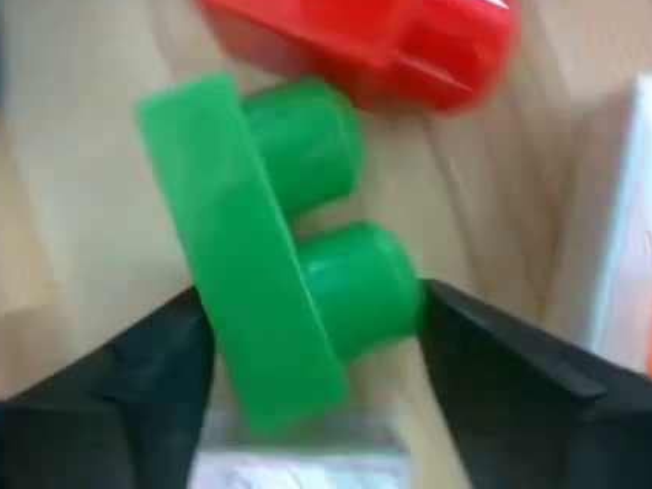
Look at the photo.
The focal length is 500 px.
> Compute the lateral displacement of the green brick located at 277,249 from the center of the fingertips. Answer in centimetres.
1.0 cm left
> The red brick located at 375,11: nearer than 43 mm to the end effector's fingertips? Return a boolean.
false
